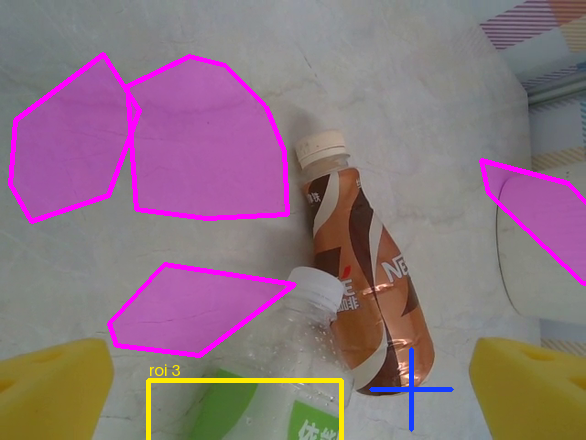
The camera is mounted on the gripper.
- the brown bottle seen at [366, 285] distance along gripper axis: 4 inches
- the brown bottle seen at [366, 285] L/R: Right
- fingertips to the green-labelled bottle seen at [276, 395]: 3 inches
